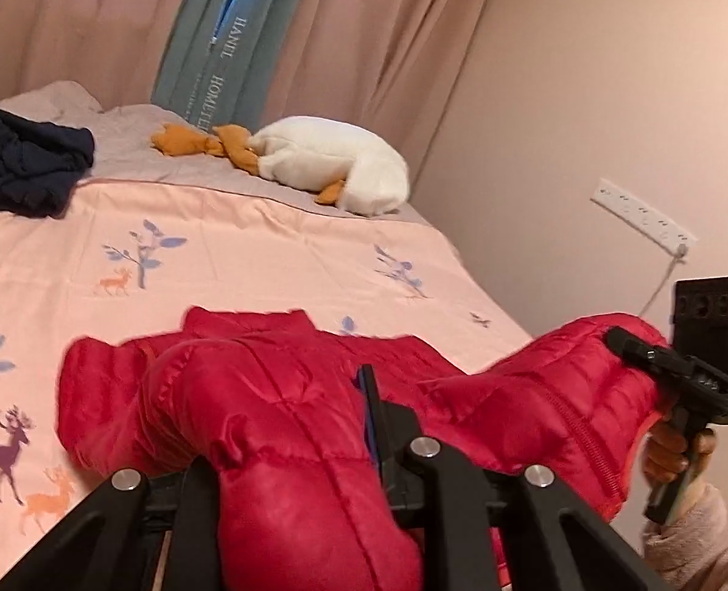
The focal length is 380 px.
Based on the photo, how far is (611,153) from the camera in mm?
1027

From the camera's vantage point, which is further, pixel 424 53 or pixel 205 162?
pixel 424 53

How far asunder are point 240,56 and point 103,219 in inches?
38.13

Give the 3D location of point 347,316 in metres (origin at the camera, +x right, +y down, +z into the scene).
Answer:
(-0.030, 0.038, 0.681)

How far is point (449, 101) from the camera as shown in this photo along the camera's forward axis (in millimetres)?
1672

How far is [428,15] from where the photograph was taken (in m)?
1.352

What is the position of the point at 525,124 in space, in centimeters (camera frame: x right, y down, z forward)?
(67.6, -68.8, 132.7)

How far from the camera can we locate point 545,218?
1.273 m

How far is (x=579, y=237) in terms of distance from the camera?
115.5 centimetres

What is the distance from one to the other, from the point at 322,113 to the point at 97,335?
1.396 metres

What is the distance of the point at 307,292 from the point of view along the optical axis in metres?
0.697

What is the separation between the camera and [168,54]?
1.038m

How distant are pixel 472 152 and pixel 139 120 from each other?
4.548ft

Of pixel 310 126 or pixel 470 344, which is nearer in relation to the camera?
pixel 470 344

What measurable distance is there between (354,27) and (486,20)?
0.715 meters

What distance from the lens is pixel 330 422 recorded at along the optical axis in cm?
8.2
